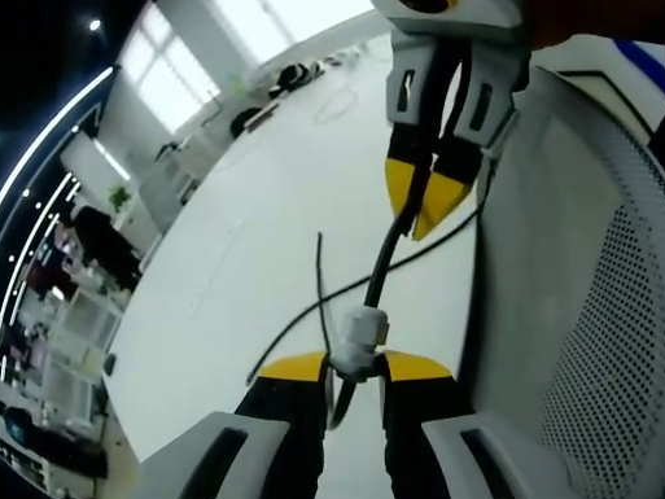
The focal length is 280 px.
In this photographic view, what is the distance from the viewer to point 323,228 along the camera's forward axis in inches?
20.24

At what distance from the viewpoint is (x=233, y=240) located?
0.674 meters

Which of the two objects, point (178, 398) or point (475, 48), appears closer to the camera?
point (475, 48)

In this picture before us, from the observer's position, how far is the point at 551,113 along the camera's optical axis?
0.148 metres

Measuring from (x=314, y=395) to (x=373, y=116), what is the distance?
74.3cm

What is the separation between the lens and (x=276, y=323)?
17.24 inches

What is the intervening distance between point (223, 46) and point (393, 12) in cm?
297.8

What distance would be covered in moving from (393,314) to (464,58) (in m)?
0.299

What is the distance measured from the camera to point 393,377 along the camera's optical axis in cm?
8.7

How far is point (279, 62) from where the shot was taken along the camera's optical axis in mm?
2122

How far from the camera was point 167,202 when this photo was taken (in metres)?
1.271

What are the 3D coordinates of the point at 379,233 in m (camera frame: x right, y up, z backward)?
(0.075, 0.025, -0.435)

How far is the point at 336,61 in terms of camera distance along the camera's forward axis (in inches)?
49.44

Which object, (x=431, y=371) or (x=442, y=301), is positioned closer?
(x=431, y=371)

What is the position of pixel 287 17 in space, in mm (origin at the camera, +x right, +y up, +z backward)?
(-448, 2002, -1733)

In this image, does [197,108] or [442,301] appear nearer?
[442,301]

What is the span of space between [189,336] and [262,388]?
1.897ft

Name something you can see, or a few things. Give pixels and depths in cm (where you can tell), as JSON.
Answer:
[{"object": "cable", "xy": [388, 255]}, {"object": "gland", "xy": [358, 336], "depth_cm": 11.0}]
